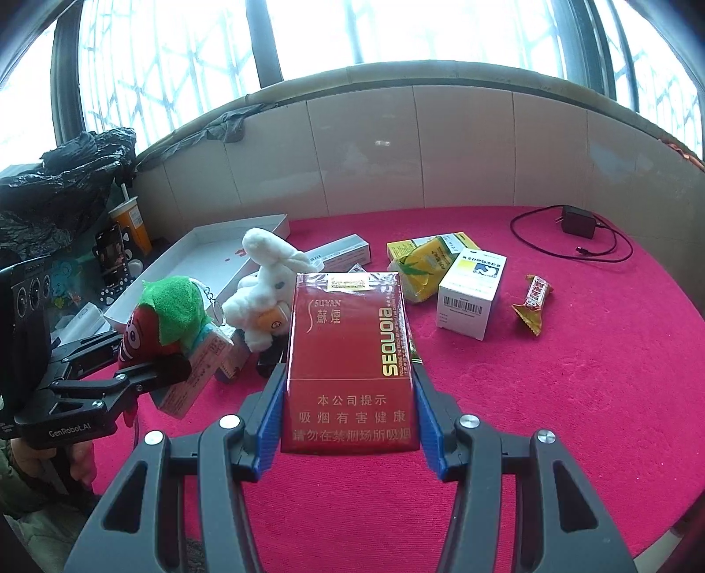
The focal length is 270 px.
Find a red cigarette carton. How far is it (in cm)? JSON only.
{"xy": [348, 400], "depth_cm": 10.0}
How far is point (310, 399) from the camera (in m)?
0.101
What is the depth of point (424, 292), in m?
0.279
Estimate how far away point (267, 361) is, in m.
0.242
